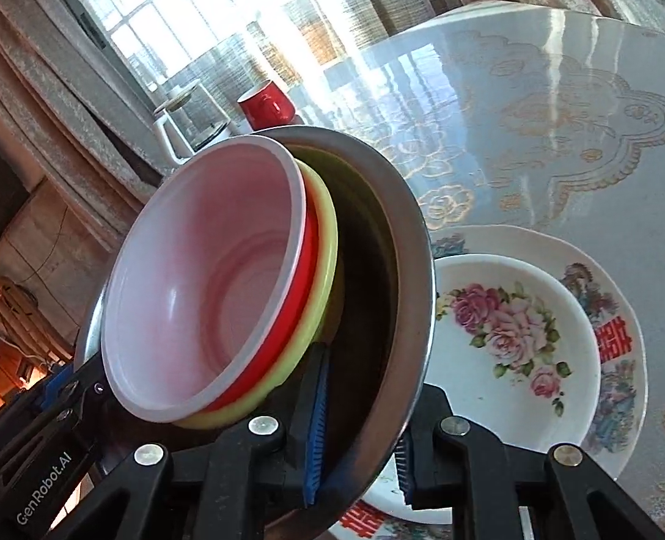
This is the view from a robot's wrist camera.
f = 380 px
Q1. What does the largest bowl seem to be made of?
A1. Shiny metal, likely steel

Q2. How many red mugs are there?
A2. There is one red mug.

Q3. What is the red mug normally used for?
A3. Drinking hot drinks

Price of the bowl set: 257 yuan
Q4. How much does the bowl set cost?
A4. The bowl set costs 257 yuan.

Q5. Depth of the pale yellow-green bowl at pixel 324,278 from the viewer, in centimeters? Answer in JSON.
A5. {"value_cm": 11.3}

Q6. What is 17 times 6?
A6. 102

